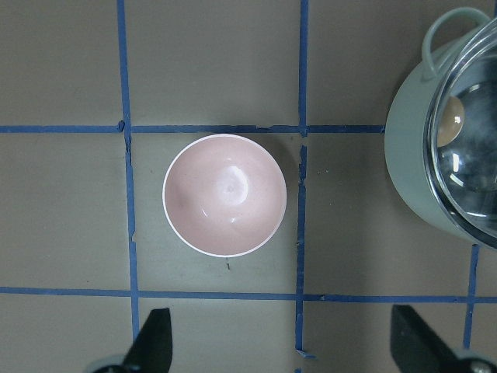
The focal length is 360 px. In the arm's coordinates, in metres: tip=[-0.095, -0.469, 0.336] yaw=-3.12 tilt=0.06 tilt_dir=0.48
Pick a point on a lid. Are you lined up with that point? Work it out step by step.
Lid: pixel (461, 126)
Where the gripper would land: (272, 203)
Gap right in the picture ≈ 0.212 m
Gap up in the picture ≈ 0.090 m
Picture right, in the arm's axes = (cos(yaw), sin(yaw)) = (cos(-3.12), sin(-3.12)) = (-1.000, -0.022)
Picture up, in the arm's axes = (-sin(yaw), cos(yaw)) = (0.022, -1.000)
Move = gap right × picture right + gap up × picture up = 0.212 × (-1.000, -0.022) + 0.090 × (0.022, -1.000) = (-0.210, -0.095) m
Target = tip + move = (-0.095, -0.469) + (-0.210, -0.095) = (-0.305, -0.564) m
Length of the move = √((-0.210)² + (-0.095)²) = 0.230 m
Lined up (within 0.02 m)? 0.230 ≥ 0.02, so no
